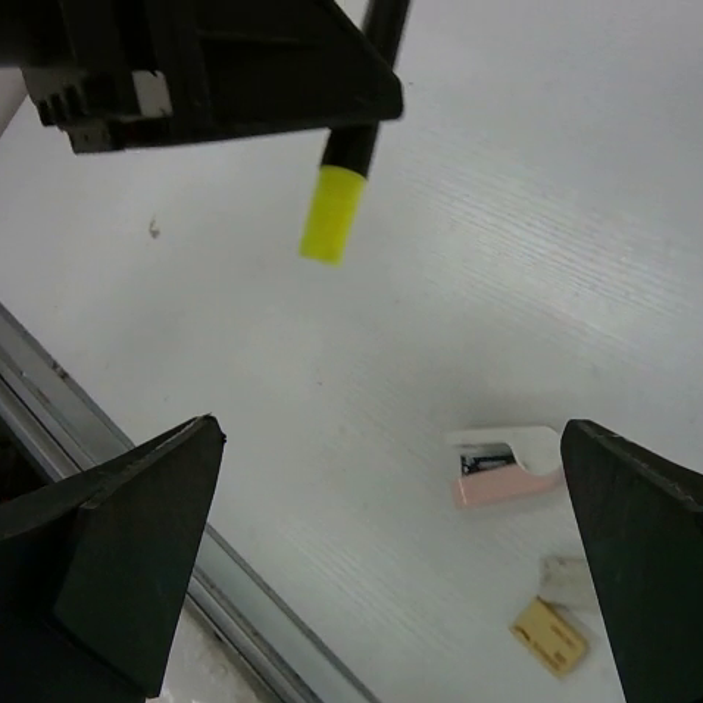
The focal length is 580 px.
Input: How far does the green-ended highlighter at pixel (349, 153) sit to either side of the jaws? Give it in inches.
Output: 0.5 in to the left
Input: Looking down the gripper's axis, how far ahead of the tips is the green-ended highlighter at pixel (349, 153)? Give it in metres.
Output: 0.091 m
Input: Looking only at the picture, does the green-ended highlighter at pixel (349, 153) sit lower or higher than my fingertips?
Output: higher
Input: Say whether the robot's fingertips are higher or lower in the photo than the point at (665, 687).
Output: higher
